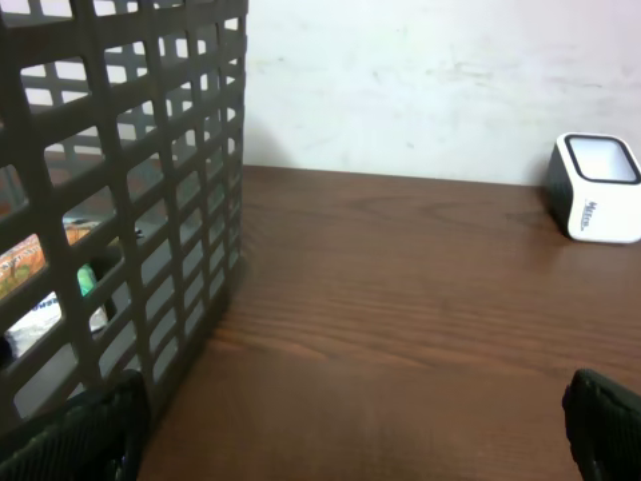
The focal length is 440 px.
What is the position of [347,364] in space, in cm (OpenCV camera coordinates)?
(2.0, 9.0, 31.7)

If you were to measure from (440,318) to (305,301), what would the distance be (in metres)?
0.116

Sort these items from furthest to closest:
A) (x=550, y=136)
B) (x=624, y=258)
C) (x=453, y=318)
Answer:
(x=550, y=136), (x=624, y=258), (x=453, y=318)

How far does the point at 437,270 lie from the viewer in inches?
16.37

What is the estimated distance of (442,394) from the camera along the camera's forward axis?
292mm

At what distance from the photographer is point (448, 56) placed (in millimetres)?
518

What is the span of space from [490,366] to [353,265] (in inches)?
6.34

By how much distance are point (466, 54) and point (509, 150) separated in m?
0.140

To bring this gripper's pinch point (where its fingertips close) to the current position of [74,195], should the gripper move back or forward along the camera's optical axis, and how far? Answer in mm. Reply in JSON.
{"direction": "forward", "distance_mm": 55}

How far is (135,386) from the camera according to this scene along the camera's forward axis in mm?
97

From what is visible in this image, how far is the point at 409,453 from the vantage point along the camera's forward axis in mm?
257

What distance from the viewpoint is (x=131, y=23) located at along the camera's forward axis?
0.523 feet

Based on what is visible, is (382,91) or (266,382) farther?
(382,91)

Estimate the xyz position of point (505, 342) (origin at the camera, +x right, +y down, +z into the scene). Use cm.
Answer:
(14.7, 8.1, 33.3)

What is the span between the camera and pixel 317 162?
61.5 centimetres

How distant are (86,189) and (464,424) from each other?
0.250m

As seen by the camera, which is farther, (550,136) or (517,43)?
(550,136)

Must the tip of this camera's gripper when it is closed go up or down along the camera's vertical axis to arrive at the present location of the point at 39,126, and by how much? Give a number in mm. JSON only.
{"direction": "up", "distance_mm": 67}

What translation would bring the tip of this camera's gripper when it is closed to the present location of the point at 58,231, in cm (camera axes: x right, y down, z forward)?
(-9.1, -3.7, 5.1)

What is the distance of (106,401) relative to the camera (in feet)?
0.285

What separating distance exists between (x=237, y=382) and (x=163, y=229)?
0.133 meters

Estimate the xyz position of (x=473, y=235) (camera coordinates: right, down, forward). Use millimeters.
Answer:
(170, -5, 470)

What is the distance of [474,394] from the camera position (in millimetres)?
291

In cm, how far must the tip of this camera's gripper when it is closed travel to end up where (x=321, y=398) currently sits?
21.0

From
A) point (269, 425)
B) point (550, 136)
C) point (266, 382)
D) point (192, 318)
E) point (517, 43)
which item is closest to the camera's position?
point (269, 425)

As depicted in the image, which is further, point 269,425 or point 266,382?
point 266,382

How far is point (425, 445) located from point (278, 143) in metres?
0.452
